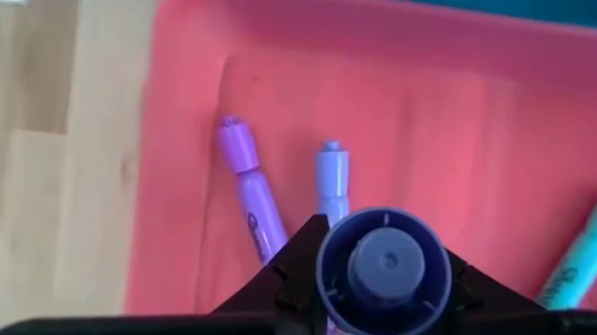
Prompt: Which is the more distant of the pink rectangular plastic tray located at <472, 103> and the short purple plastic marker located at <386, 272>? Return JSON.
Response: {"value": "pink rectangular plastic tray"}

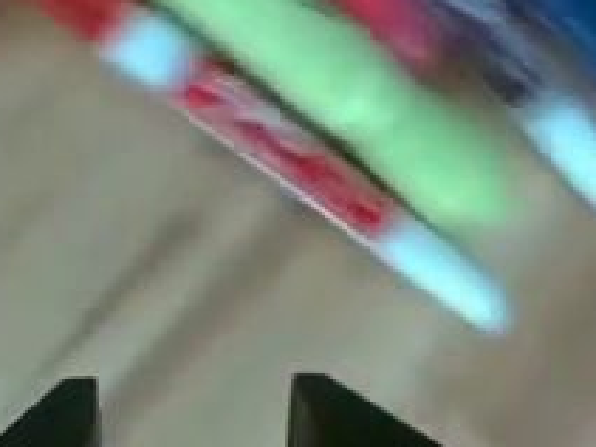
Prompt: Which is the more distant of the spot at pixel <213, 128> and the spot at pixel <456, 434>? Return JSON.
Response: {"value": "spot at pixel <456, 434>"}

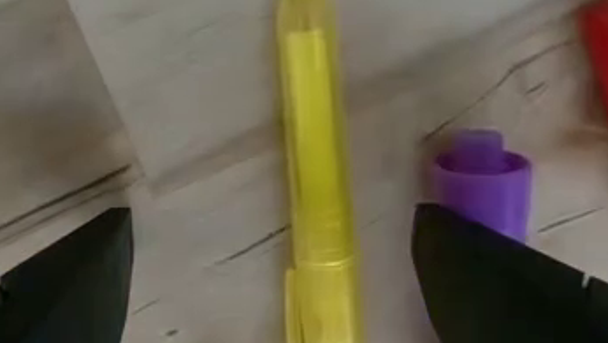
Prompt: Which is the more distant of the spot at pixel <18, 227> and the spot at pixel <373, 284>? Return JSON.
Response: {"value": "spot at pixel <373, 284>"}

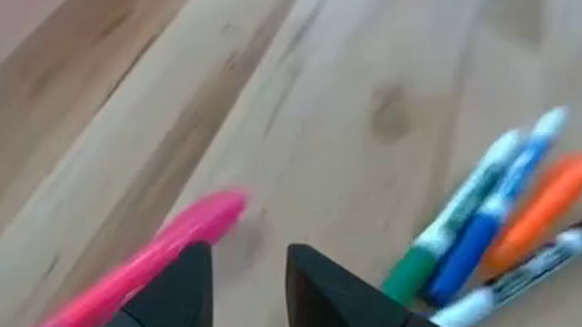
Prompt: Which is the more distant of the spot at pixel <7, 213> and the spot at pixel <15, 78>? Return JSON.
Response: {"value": "spot at pixel <15, 78>"}

